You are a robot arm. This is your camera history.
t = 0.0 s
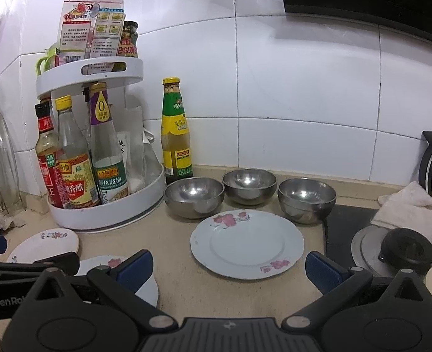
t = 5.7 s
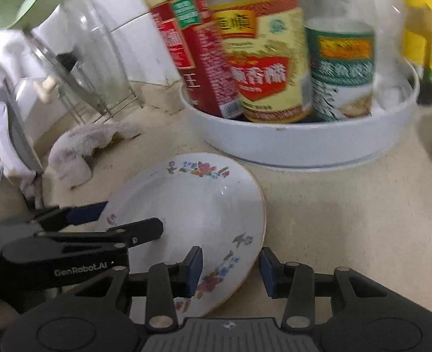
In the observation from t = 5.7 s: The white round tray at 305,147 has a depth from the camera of 161 mm.
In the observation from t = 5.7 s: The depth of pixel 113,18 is 286 mm.
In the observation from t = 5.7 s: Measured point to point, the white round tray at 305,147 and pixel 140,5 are 292 mm apart.
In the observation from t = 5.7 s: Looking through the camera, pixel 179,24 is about 147 mm away.
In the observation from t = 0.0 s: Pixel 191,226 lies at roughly 421 mm from the camera.
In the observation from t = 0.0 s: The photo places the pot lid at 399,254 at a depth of 249 mm.
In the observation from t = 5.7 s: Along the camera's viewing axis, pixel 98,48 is 316 mm out.
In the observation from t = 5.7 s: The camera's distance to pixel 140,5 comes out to 248 mm.
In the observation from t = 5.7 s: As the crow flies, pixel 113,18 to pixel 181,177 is 300 mm.
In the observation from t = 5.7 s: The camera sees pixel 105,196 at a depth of 273 mm.
